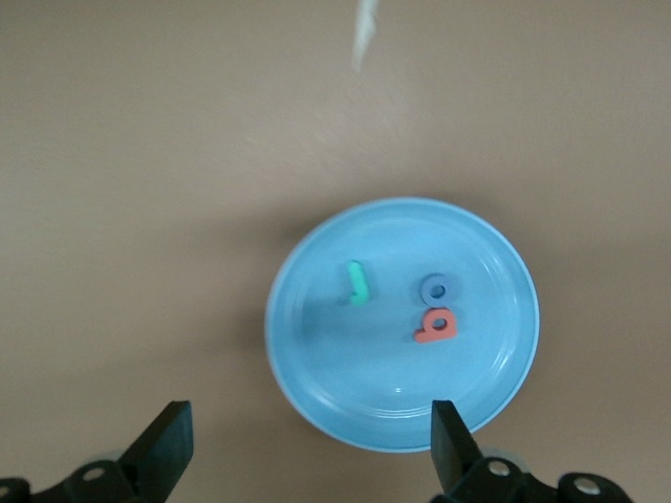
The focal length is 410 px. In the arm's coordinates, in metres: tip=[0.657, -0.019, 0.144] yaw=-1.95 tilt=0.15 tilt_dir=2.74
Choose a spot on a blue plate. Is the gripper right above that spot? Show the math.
Blue plate: pixel (348, 306)
Spot straight below the gripper: (325, 294)
Error right in the image ≈ 0.017 m
Error up in the image ≈ -0.011 m
Image right, in the arm's axes = (cos(yaw), sin(yaw)) = (cos(-1.95), sin(-1.95)) = (-0.370, -0.929)
Image up, in the arm's axes = (-sin(yaw), cos(yaw)) = (0.929, -0.370)
Move = error right × image right + error up × image up = 0.017 × (-0.370, -0.929) + (-0.011) × (0.929, -0.370) = (-0.017, -0.012) m
New position = tip + move = (0.657, -0.019) + (-0.017, -0.012) = (0.640, -0.031) m
Length of the move = √((-0.017)² + (-0.012)²) = 0.021 m
Lined up (within 0.02 m)? 0.021 ≥ 0.02, so no
